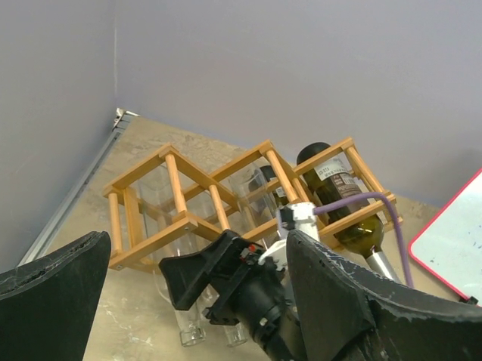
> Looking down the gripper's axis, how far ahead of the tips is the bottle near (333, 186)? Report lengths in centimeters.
27.9 centimeters.
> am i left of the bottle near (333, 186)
Yes.
